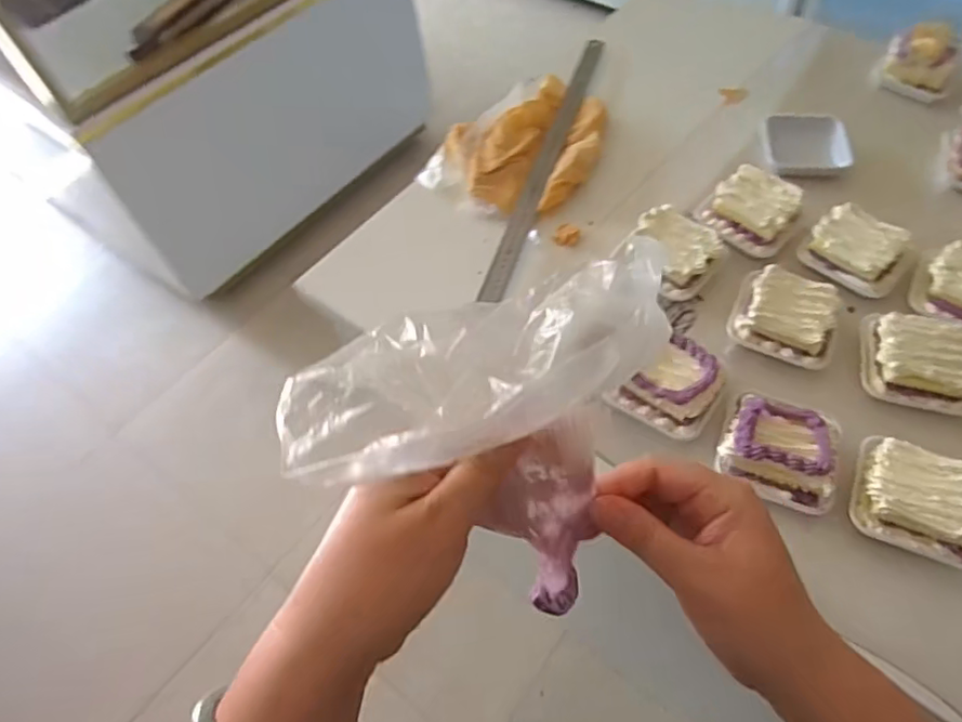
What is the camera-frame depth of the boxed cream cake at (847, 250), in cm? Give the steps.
Opposite edges: (811, 227), (904, 273)
Actual span across the line of sight ≈ 10.8 cm
Span in pixels = √((904 - 811)² + (273 - 227)²) = 104 px
Focal length ≈ 650 px
Distance from the camera = focal length · actual span / span in pixels = 650 · 10.8 / 104 = 67.5 cm
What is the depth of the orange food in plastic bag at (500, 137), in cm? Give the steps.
Opposite edges: (429, 159), (600, 157)
Actual span across the line of sight ≈ 21.3 cm
Span in pixels = √((600 - 429)² + (159 - 157)²) = 171 px
Distance from the camera = focal length · actual span / span in pixels = 650 · 21.3 / 171 = 81.0 cm
